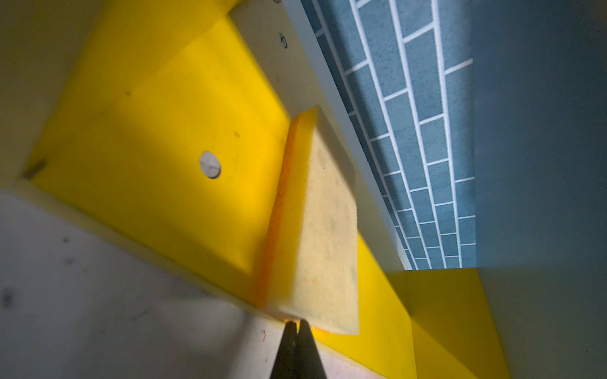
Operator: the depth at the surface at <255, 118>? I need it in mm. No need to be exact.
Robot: 112 mm
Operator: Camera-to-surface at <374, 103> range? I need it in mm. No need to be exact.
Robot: 350 mm
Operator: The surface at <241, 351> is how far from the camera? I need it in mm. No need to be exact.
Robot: 95 mm
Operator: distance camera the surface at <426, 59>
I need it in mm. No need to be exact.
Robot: 291 mm
